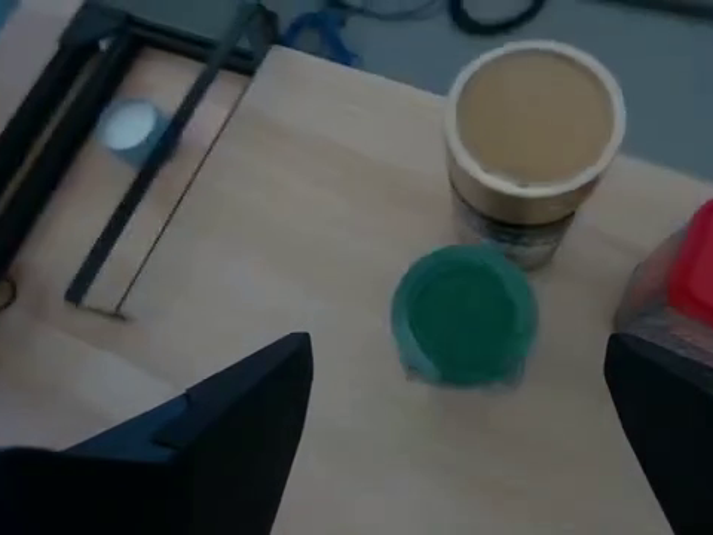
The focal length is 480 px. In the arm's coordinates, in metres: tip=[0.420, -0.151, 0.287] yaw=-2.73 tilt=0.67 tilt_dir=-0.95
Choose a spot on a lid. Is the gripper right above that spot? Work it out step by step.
Lid: pixel (462, 303)
Where the gripper would land: (467, 366)
Offset right in the image ≈ -0.001 m
Offset up in the image ≈ 0.019 m
Image right, in the arm's axes = (cos(yaw), sin(yaw)) = (cos(-2.73), sin(-2.73)) = (-0.916, -0.400)
Image up, in the arm's axes = (-sin(yaw), cos(yaw)) = (0.400, -0.916)
Move = offset right × image right + offset up × image up = -0.001 × (-0.916, -0.400) + 0.019 × (0.400, -0.916) = (0.009, -0.017) m
Target = tip + move = (0.420, -0.151) + (0.009, -0.017) = (0.429, -0.168) m
Length of the move = √(0.009² + (-0.017)²) = 0.019 m
Lined up (within 0.02 m)? 0.019 < 0.02, so yes
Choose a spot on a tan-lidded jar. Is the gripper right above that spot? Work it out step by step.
Tan-lidded jar: pixel (535, 118)
Where the gripper would land: (467, 366)
Offset right in the image ≈ 0.025 m
Offset up in the image ≈ 0.080 m
Image right, in the arm's axes = (cos(yaw), sin(yaw)) = (cos(-2.73), sin(-2.73)) = (-0.916, -0.400)
Image up, in the arm's axes = (-sin(yaw), cos(yaw)) = (0.400, -0.916)
Move = offset right × image right + offset up × image up = 0.025 × (-0.916, -0.400) + 0.080 × (0.400, -0.916) = (0.009, -0.083) m
Target = tip + move = (0.420, -0.151) + (0.009, -0.083) = (0.429, -0.234) m
Length of the move = √(0.009² + (-0.083)²) = 0.083 m
Lined up (within 0.02 m)? 0.083 ≥ 0.02, so no
